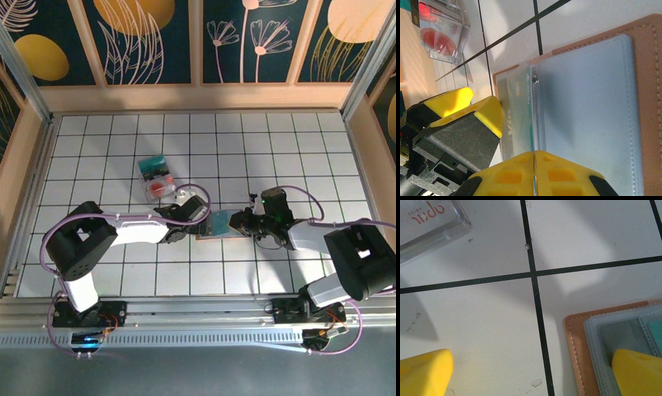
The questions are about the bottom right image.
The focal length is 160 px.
Prompt: Is 40 mm more than the distance from the fingertips to the teal credit card seen at 656,335?
Response: No.

